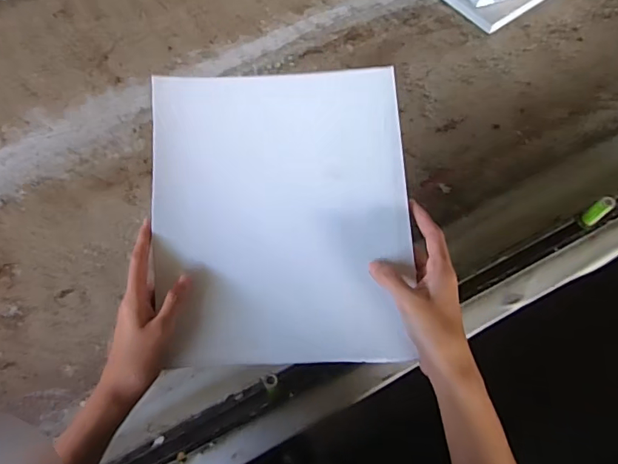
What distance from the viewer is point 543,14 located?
716 mm

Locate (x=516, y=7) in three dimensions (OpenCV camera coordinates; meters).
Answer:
(0.291, -0.316, 0.695)

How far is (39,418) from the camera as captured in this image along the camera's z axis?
1.616 ft

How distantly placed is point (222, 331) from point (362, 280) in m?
0.131

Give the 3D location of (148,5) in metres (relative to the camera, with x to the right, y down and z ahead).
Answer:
(-0.246, -0.345, 0.725)

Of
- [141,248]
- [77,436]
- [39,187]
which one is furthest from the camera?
[39,187]

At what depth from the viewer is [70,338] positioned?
52.0 centimetres

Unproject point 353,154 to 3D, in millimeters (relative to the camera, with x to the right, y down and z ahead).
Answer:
(41, -72, 451)

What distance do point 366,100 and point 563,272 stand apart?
1.002 ft

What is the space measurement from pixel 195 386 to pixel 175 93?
296 mm

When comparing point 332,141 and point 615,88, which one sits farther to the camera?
point 615,88

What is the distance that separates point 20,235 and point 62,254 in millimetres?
63

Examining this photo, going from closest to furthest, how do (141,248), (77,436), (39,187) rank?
(77,436) < (141,248) < (39,187)

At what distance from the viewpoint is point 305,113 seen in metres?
0.460

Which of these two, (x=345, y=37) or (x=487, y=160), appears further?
(x=345, y=37)

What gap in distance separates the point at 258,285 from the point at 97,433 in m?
0.173

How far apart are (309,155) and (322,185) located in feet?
0.104

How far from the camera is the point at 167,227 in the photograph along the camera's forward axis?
429mm

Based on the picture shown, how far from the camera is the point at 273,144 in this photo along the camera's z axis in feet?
1.496

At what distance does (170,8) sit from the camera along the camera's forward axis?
72.4 centimetres

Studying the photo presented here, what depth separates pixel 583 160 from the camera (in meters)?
0.613

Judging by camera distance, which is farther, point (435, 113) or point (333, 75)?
point (435, 113)

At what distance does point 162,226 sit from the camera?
1.406ft
